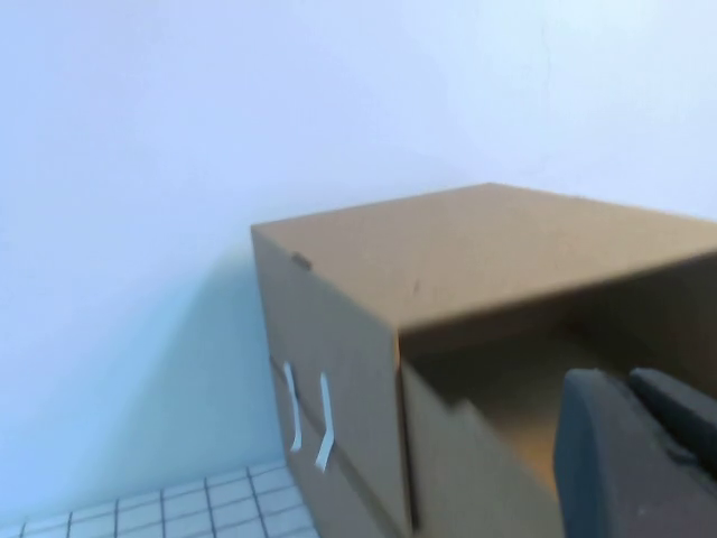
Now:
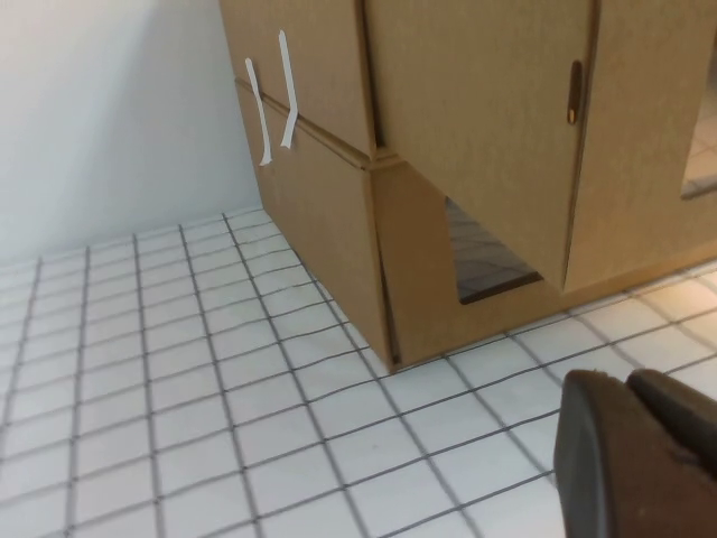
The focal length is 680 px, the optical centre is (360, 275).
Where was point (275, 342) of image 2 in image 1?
out of view
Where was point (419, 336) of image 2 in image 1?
out of view
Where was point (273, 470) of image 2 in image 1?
out of view
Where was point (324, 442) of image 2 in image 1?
out of view
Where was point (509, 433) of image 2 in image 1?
out of view
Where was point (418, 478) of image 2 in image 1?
out of view
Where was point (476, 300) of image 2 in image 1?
out of view
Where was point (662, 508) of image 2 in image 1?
on the gripper
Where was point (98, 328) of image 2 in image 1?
out of view
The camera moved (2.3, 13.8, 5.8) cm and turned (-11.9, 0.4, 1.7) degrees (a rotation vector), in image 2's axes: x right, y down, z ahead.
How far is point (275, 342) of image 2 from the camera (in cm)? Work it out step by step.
In image 1: out of view, so can't triangulate
Depth ≈ 53.6 cm
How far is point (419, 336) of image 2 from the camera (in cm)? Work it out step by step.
In image 1: out of view, so can't triangulate
Depth ≈ 46.3 cm
